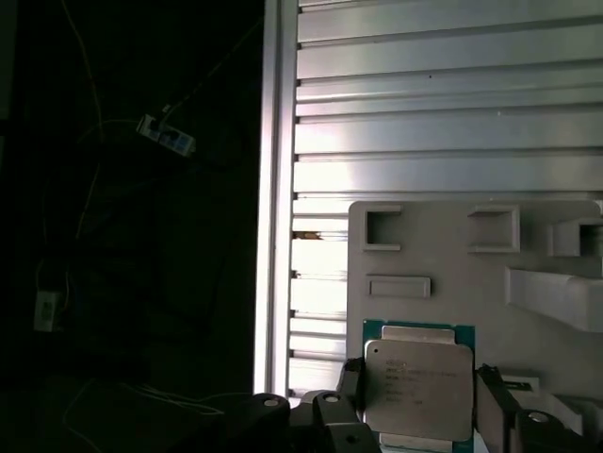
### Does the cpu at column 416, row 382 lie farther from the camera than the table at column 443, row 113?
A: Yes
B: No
B: No

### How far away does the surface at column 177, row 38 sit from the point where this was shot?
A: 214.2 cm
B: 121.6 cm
B: 121.6 cm

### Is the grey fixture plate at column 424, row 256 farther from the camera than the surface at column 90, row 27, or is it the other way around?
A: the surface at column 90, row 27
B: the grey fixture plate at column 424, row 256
A: the surface at column 90, row 27

